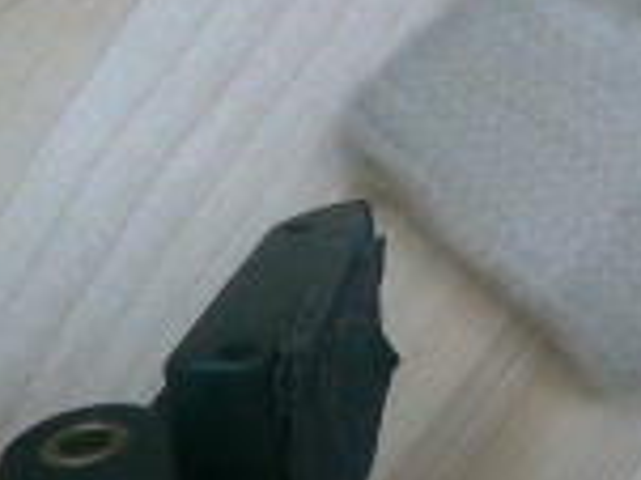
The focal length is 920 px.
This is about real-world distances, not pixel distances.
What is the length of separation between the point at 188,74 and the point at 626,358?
10.0 centimetres

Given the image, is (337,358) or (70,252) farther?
(70,252)

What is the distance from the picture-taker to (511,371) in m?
0.166

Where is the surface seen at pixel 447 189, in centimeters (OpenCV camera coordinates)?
(2.3, -0.9, 16.1)

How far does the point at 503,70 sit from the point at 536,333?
4.8cm

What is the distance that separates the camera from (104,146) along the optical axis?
0.188 meters

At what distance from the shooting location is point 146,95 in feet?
0.623

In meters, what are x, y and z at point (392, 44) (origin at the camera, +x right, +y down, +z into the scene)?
(0.015, -0.039, 0.189)

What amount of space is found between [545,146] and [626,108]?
1.7 centimetres

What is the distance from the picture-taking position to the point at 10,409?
174 mm

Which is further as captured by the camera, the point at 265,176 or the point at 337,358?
the point at 265,176

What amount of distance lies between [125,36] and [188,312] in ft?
0.188

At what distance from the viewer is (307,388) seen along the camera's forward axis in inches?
3.27

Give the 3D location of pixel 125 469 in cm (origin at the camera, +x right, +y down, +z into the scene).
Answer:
(-1.4, 1.8, 7.5)

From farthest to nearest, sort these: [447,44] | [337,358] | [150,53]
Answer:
[150,53] → [447,44] → [337,358]

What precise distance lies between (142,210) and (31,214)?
0.063 feet

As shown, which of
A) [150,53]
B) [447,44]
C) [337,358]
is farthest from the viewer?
[150,53]

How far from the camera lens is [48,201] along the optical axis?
18.5 centimetres

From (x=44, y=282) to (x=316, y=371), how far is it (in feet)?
0.351

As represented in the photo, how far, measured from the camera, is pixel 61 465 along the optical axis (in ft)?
0.253

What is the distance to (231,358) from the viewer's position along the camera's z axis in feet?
0.268

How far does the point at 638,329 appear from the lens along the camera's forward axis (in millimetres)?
153
